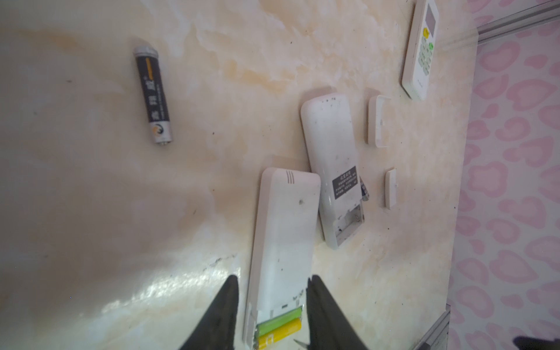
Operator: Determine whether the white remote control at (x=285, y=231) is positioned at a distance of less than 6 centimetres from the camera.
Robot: no
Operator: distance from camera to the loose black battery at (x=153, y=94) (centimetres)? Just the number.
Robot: 9.6
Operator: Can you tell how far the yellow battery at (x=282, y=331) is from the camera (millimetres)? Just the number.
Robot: 152
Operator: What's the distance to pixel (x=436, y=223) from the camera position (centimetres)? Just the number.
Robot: 42.4
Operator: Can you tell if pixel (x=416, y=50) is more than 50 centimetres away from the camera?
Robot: no
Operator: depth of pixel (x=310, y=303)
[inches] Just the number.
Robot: 3.5
